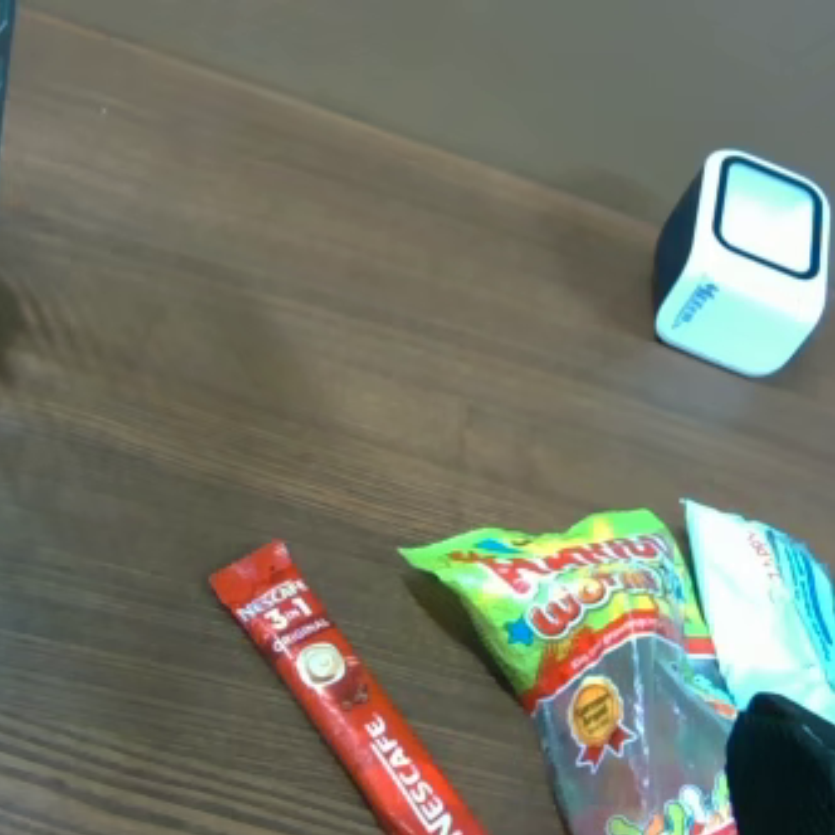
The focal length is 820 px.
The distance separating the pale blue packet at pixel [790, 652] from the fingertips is 31.5 centimeters.
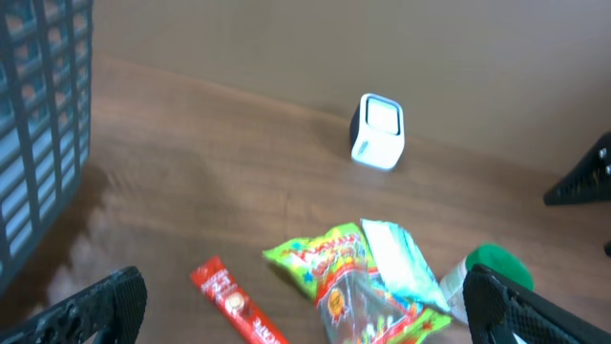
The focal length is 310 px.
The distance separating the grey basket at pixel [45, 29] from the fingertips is 23.3 centimeters.
